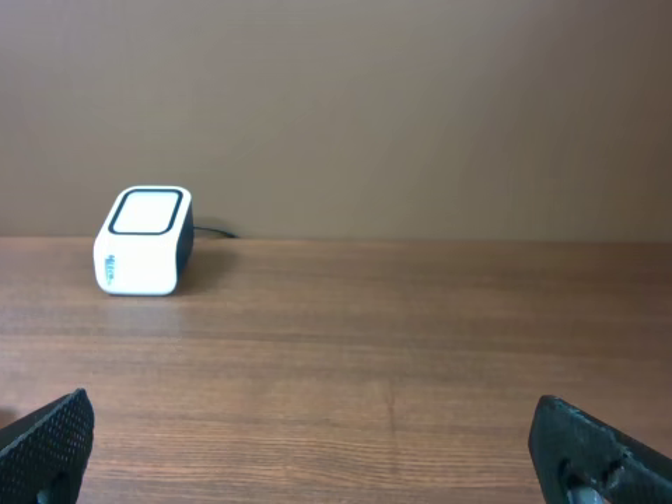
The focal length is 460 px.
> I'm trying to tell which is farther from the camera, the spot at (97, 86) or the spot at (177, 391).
the spot at (97, 86)
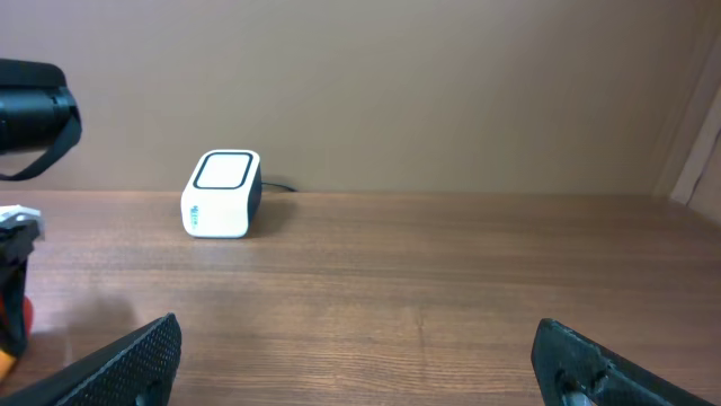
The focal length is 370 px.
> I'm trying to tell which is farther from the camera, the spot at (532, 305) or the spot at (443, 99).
the spot at (443, 99)
